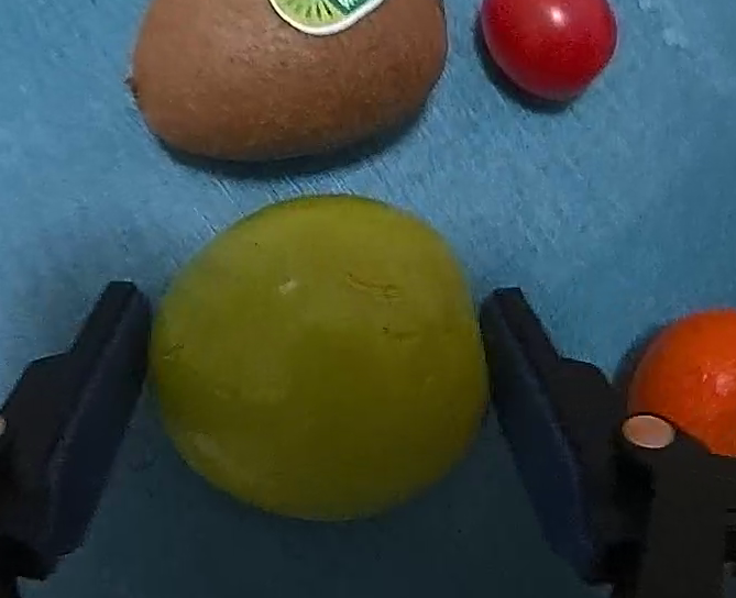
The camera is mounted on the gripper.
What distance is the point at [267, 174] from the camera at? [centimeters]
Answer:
13.9 cm
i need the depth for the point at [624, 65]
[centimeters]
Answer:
16.4 cm
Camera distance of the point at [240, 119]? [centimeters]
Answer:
11.4 cm
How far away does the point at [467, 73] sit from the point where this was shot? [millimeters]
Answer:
153 mm
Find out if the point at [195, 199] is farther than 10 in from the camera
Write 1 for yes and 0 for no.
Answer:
0
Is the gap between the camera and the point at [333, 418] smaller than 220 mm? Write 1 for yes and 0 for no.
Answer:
1
